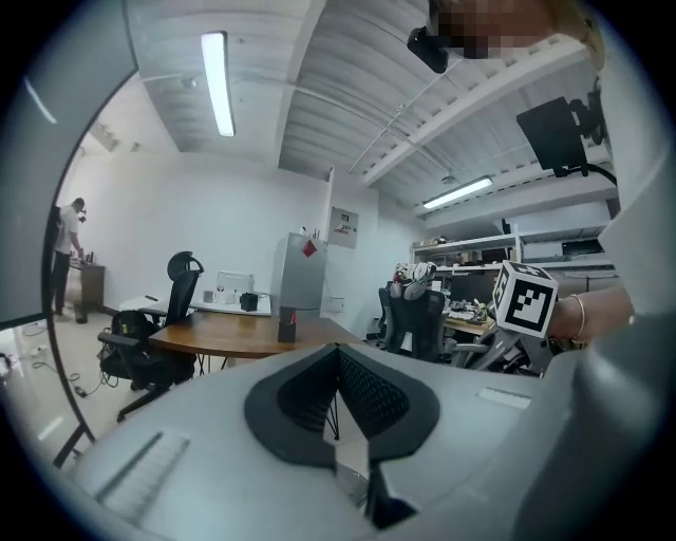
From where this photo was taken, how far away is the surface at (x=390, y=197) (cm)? 312.3 centimeters.
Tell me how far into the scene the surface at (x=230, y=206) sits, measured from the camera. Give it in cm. 190.8 centimeters, roughly.
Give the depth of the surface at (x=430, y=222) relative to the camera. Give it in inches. Maybe 139.8 inches.
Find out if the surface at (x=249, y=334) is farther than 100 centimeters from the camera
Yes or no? No
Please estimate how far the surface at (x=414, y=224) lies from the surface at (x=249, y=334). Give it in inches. The distance is about 148.6 inches.
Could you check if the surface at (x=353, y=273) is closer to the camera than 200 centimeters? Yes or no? No
